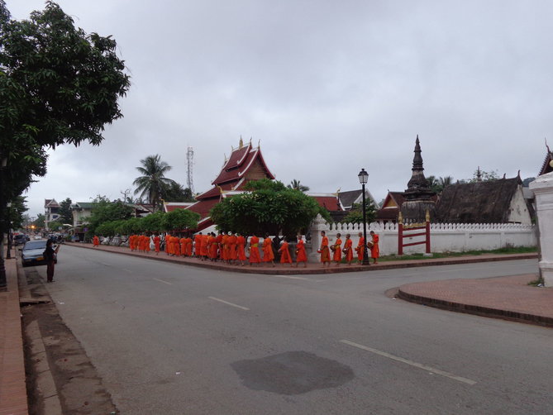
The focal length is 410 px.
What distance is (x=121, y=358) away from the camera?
5326 millimetres

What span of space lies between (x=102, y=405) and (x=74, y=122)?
39.5 ft

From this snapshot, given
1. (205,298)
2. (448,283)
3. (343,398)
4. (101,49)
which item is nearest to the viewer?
(343,398)

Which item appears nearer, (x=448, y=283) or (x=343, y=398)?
(x=343, y=398)

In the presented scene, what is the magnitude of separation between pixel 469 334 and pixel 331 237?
44.5ft

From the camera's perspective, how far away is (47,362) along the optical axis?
536cm

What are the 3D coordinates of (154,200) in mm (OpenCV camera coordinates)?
(-16257, -935, 55265)

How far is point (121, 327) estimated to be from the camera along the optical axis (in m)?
6.96

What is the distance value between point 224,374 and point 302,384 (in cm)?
91

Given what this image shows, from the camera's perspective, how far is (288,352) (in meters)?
5.30

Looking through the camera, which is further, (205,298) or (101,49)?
(101,49)

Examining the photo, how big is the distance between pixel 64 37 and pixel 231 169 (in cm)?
2529

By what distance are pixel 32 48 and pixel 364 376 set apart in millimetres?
13490

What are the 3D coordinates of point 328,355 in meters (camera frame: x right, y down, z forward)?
(0.65, 1.84, 5.16)

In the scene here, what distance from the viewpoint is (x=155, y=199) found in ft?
181

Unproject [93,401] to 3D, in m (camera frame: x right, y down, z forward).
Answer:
(-1.80, 1.91, 4.07)

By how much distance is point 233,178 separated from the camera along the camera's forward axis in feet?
116

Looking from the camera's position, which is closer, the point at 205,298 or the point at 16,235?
the point at 205,298

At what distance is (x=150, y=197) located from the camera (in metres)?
55.4

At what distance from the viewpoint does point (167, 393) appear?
13.5 ft

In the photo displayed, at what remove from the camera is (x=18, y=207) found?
3826 cm

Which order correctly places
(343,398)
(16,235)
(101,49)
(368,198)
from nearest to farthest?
(343,398) → (101,49) → (368,198) → (16,235)

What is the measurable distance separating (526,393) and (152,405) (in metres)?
3.55
